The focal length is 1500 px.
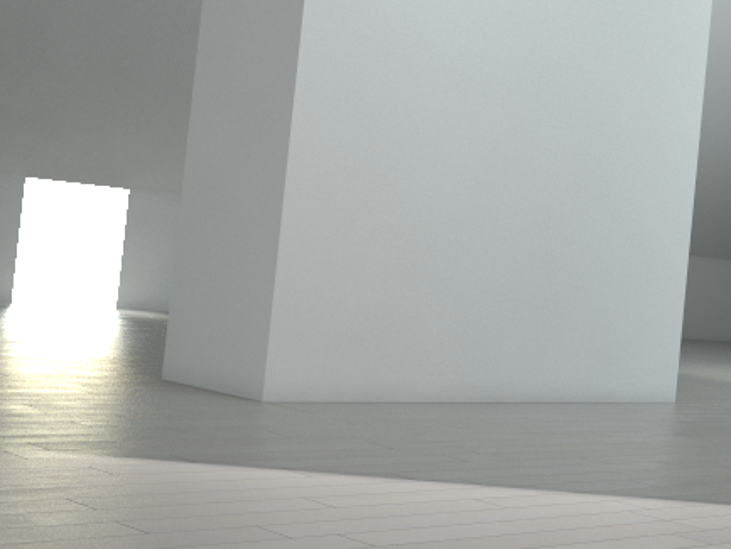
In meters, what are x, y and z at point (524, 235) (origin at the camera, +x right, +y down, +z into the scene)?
(0.73, -0.18, 6.84)

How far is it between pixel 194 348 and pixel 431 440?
1.47 metres

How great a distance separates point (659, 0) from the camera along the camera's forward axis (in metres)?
7.36

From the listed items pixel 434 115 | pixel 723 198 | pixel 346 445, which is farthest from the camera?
pixel 723 198

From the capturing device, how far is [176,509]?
349cm

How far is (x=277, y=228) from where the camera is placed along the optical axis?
19.5 feet

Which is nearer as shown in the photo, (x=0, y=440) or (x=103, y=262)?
(x=0, y=440)

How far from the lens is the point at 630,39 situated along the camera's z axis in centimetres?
724

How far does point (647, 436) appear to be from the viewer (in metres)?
5.93

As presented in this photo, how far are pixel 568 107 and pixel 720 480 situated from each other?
8.58 feet

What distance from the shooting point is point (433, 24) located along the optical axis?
637 centimetres

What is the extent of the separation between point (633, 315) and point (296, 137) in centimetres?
230

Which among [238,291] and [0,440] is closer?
[0,440]

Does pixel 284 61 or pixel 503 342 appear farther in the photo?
pixel 503 342

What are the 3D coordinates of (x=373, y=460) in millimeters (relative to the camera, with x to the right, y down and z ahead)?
(29, 560, 4575)

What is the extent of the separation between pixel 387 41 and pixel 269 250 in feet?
3.35

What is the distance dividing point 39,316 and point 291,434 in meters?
5.10

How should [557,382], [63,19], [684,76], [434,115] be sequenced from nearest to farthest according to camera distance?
1. [434,115]
2. [557,382]
3. [684,76]
4. [63,19]

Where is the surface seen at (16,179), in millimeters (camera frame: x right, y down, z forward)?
(-2458, -675, 10797)

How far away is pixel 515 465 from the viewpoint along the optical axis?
474 centimetres

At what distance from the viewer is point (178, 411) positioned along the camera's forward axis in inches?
211

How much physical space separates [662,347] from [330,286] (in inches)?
88.1

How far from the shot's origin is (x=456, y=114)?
6501 millimetres
